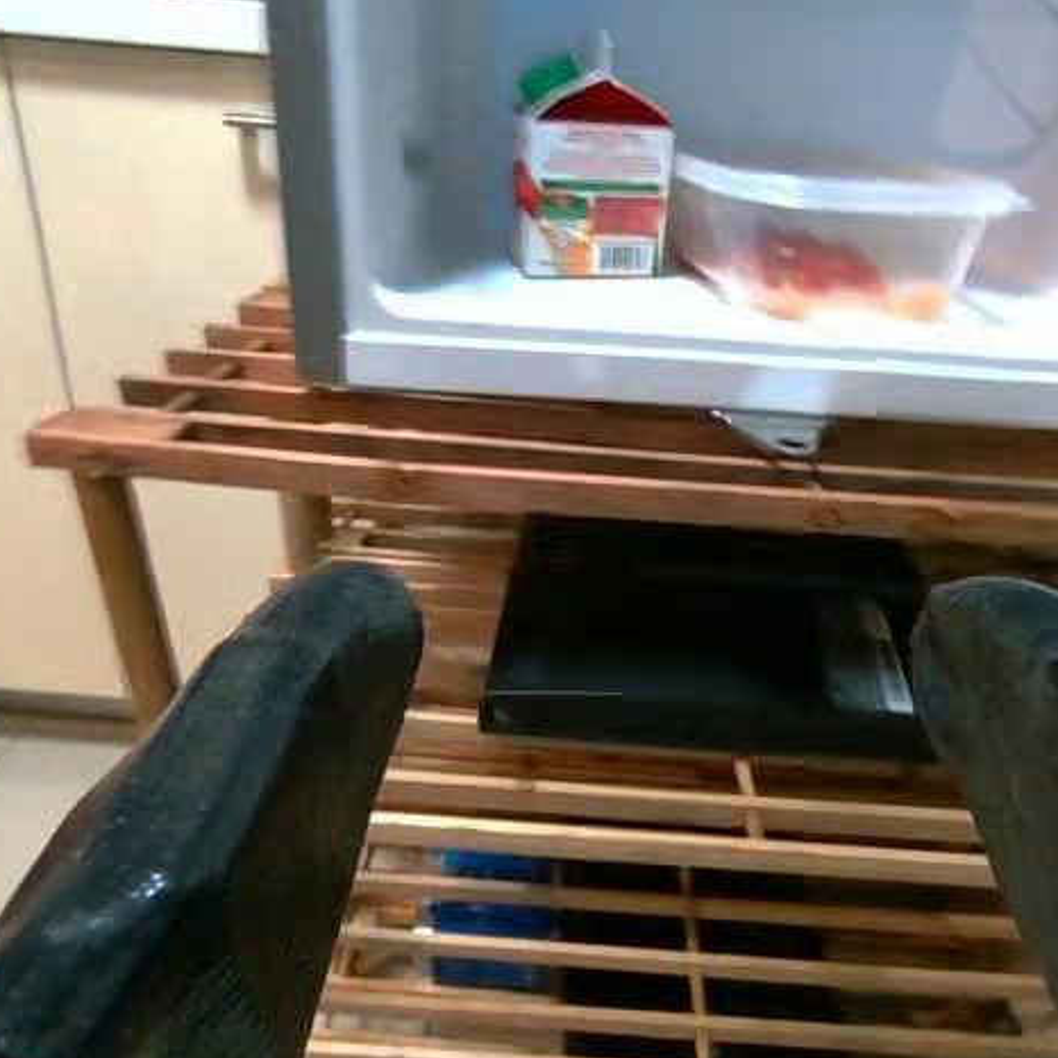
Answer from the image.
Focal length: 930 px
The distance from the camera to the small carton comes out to 17.3 inches.
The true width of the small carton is 2.9 inches.
